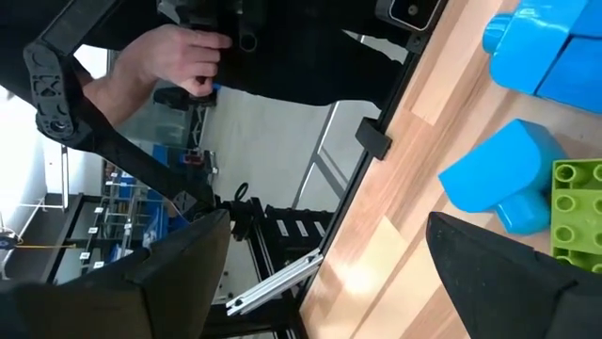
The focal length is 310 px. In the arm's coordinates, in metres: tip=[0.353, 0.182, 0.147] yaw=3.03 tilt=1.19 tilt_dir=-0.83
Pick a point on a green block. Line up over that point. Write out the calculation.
Green block: at (576, 236)
Going straight down, the gripper lands at: (557, 240)
Offset right in the picture ≈ 0.018 m
Offset up in the picture ≈ 0.000 m
Picture right, in the arm's axes = (cos(yaw), sin(yaw)) = (cos(3.03), sin(3.03)) = (-0.994, 0.111)
Picture up, in the arm's axes = (-sin(yaw), cos(yaw)) = (-0.111, -0.994)
Move = offset right × picture right + offset up × picture up = 0.018 × (-0.994, 0.111) + 0.000 × (-0.111, -0.994) = (-0.018, 0.002) m
New position = tip + move = (0.353, 0.182) + (-0.018, 0.002) = (0.335, 0.184) m
Distance to move = √((-0.018)² + 0.002²) = 0.018 m
Lined up before moving (within 0.02 m)? 0.018 < 0.02, so yes
